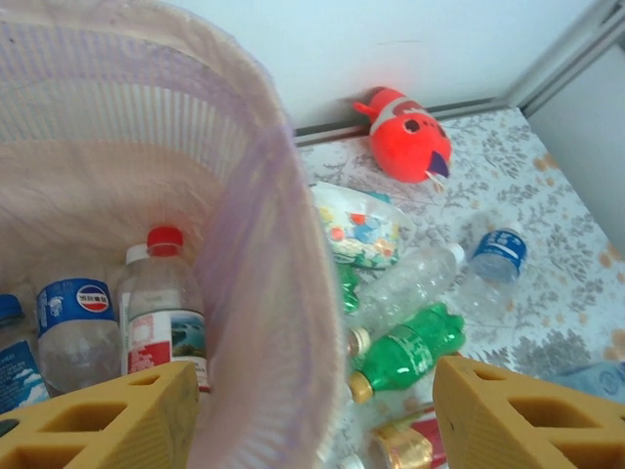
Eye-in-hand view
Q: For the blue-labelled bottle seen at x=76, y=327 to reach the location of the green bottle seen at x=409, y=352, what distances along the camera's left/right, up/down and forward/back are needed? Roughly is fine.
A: 30 cm to the right; 5 cm down; 10 cm forward
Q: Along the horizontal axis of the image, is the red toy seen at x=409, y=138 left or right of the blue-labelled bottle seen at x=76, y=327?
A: right
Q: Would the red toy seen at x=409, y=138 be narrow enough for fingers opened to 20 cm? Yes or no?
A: yes
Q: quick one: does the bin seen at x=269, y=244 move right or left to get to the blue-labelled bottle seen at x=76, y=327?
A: left
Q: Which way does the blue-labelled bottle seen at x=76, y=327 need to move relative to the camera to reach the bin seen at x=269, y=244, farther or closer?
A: closer
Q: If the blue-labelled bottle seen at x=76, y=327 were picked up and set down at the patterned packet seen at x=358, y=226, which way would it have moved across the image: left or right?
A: right
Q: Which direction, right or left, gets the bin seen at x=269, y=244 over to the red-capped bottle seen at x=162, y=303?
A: left
